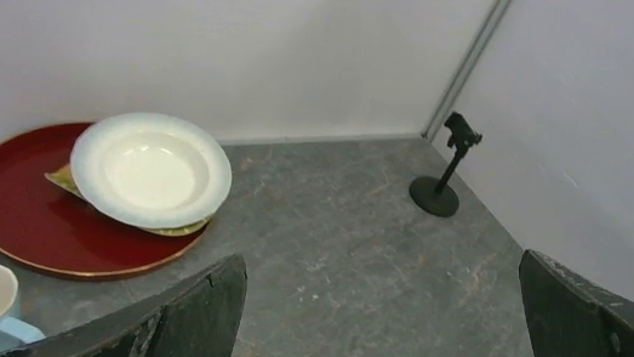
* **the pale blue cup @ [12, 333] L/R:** left
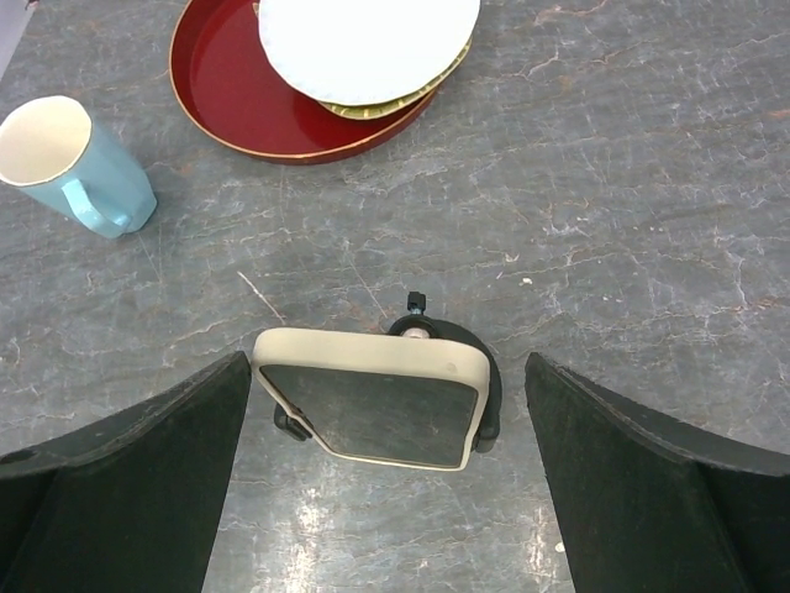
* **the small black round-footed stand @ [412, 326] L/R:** right
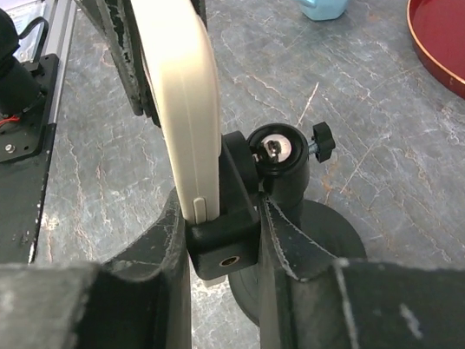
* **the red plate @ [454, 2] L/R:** right
